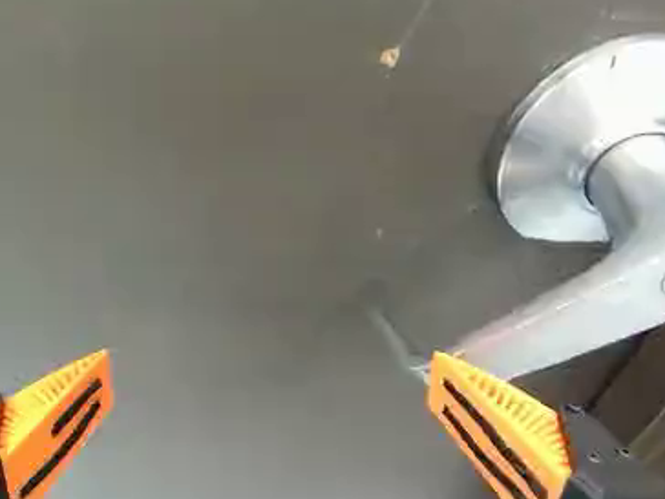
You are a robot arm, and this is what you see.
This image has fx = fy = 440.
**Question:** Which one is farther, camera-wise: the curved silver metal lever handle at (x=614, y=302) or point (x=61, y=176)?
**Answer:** point (x=61, y=176)

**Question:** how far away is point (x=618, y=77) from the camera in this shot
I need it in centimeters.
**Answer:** 17.2

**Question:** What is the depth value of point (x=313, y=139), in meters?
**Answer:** 0.193

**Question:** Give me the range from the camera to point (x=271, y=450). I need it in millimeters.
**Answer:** 335

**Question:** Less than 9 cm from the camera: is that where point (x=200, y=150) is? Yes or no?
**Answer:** no

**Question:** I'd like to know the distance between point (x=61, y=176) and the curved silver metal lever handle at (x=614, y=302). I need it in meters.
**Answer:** 0.235

